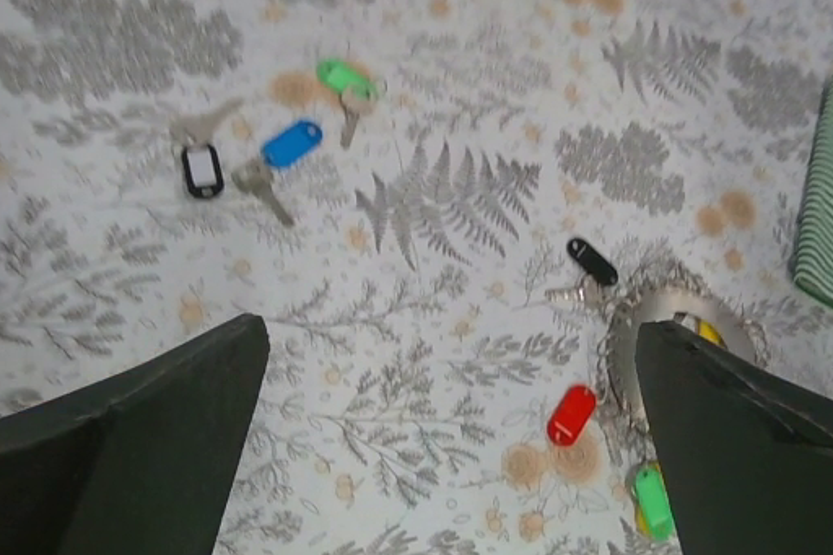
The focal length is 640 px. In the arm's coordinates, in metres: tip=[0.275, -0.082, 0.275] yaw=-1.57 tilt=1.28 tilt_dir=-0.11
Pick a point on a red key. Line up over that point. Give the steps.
Red key: at (575, 410)
Spot straight below the gripper: (294, 437)
Gap right in the image ~ 0.192 m
Gap up in the image ~ 0.025 m
Image right, in the arm's axes = (cos(yaw), sin(yaw)) = (cos(-1.57), sin(-1.57)) = (0.001, -1.000)
Image up, in the arm's axes = (-sin(yaw), cos(yaw)) = (1.000, 0.001)
Move = gap right * image right + gap up * image up = 0.192 * (0.001, -1.000) + 0.025 * (1.000, 0.001) = (0.025, -0.192) m
Target = tip + move = (0.275, -0.082) + (0.025, -0.192) = (0.300, -0.274) m
Length of the move = sqrt(0.025**2 + (-0.192)**2) = 0.194 m
Lined up to begin with (within 0.02 m)? 0.194 >= 0.02, so no
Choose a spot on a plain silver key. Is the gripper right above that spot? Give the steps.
Plain silver key: at (252, 178)
Spot straight below the gripper: (294, 437)
Gap right in the image ~ -0.044 m
Gap up in the image ~ 0.166 m
Image right, in the arm's axes = (cos(yaw), sin(yaw)) = (cos(-1.57), sin(-1.57)) = (0.001, -1.000)
Image up, in the arm's axes = (-sin(yaw), cos(yaw)) = (1.000, 0.001)
Move = gap right * image right + gap up * image up = -0.044 * (0.001, -1.000) + 0.166 * (1.000, 0.001) = (0.166, 0.044) m
Target = tip + move = (0.275, -0.082) + (0.166, 0.044) = (0.441, -0.038) m
Length of the move = sqrt(0.166**2 + 0.044**2) = 0.172 m
Lined up (within 0.02 m)? 0.172 >= 0.02, so no
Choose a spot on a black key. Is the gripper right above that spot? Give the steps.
Black key: at (593, 261)
Spot straight below the gripper: (294, 437)
Gap right in the image ~ 0.214 m
Gap up in the image ~ 0.141 m
Image right, in the arm's axes = (cos(yaw), sin(yaw)) = (cos(-1.57), sin(-1.57)) = (0.001, -1.000)
Image up, in the arm's axes = (-sin(yaw), cos(yaw)) = (1.000, 0.001)
Move = gap right * image right + gap up * image up = 0.214 * (0.001, -1.000) + 0.141 * (1.000, 0.001) = (0.141, -0.214) m
Target = tip + move = (0.275, -0.082) + (0.141, -0.214) = (0.416, -0.296) m
Length of the move = sqrt(0.141**2 + (-0.214)**2) = 0.256 m
Lined up (within 0.02 m)? 0.256 >= 0.02, so no
